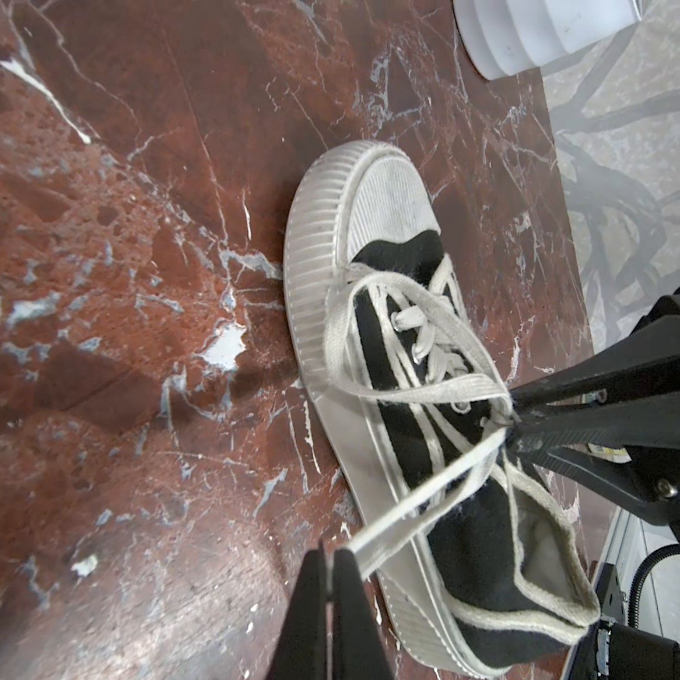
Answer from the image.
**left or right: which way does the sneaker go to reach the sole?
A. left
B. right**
A

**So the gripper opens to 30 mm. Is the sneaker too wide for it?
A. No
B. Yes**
B

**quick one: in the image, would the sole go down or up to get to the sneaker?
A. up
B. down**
B

